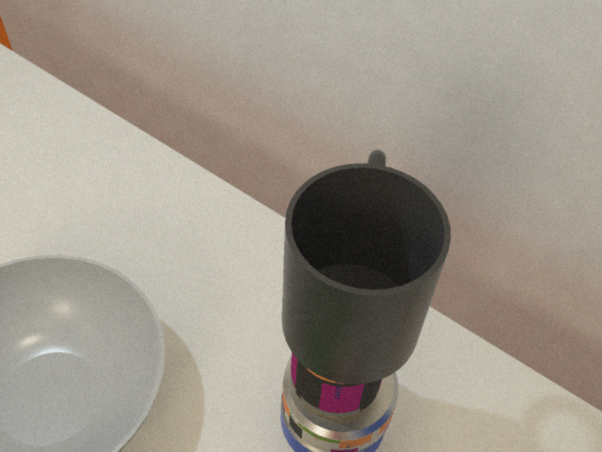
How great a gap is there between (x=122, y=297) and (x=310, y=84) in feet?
0.923

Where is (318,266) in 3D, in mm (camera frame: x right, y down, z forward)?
(10, 24, 435)

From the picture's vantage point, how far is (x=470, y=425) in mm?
589

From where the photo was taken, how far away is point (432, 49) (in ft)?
1.967

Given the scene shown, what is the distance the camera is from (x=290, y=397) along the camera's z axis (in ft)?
1.716

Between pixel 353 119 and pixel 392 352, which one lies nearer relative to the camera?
pixel 392 352

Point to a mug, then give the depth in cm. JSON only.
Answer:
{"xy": [360, 250], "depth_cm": 42.9}

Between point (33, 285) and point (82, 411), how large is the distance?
4.42 inches

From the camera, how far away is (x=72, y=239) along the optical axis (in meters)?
0.685

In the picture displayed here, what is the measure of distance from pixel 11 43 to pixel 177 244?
0.572 m

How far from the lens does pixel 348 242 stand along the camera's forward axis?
424 mm

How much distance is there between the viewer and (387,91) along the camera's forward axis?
2.174 ft

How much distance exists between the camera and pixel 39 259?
593 millimetres

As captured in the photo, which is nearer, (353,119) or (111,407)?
(111,407)

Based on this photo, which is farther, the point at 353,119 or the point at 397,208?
the point at 353,119

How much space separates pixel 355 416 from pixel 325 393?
0.046 meters

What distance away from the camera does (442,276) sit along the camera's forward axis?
79.2 centimetres

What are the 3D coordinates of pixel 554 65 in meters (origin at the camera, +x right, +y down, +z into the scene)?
(0.188, -0.119, 0.539)
